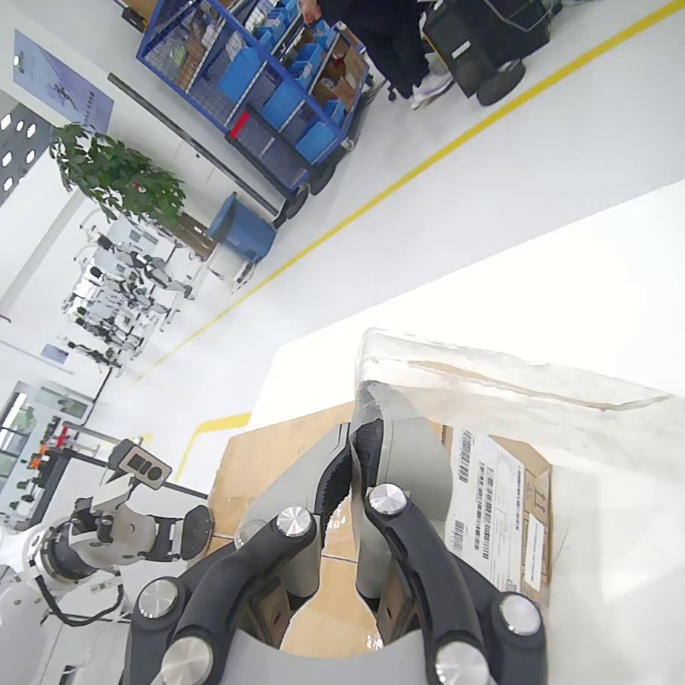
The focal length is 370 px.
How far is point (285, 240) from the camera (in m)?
3.417
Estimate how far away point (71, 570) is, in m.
0.365
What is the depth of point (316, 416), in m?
0.323
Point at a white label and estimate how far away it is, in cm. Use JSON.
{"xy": [537, 532], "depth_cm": 27.9}
